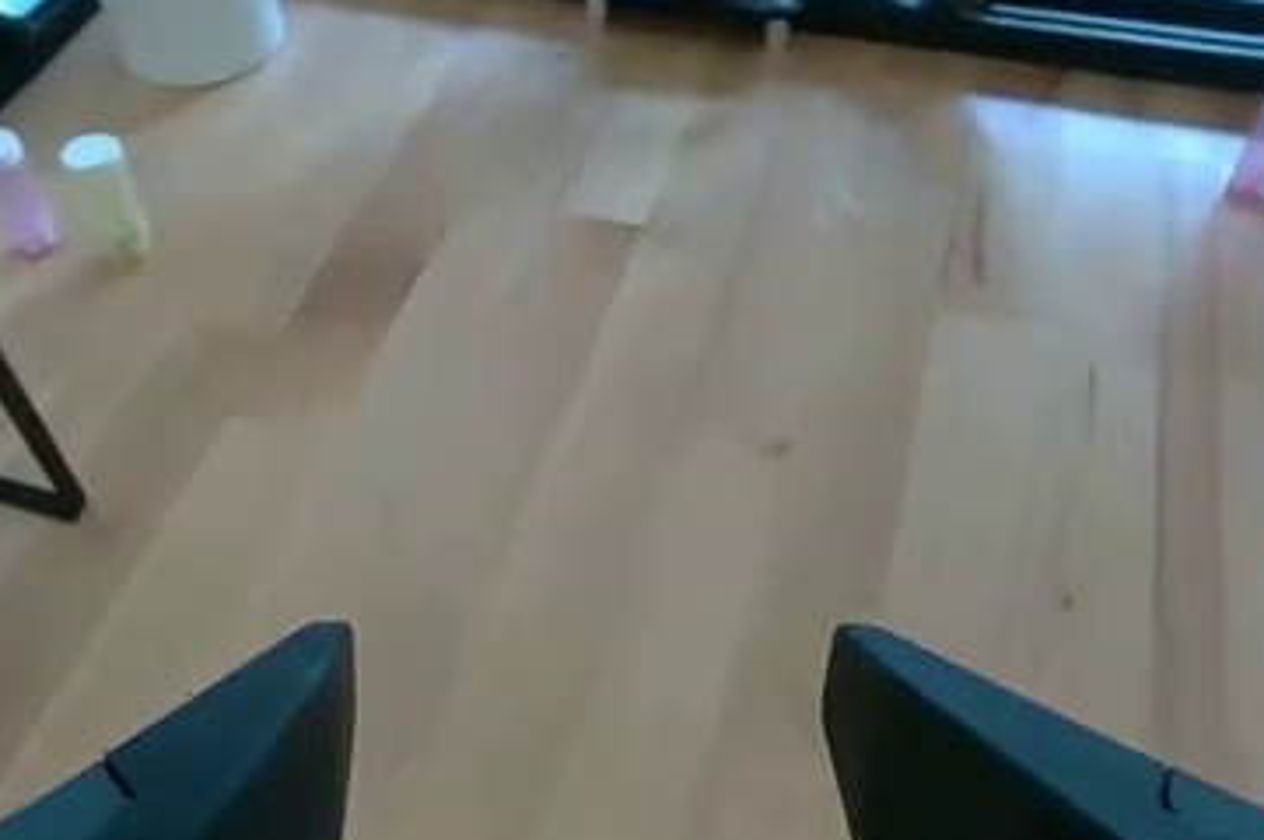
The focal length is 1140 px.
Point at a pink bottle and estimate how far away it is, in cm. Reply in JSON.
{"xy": [1, 190], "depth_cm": 54.2}
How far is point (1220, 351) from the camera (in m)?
0.490
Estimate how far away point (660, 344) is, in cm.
51.2
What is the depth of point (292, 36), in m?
0.684
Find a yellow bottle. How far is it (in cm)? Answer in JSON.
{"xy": [96, 194], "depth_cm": 53.6}
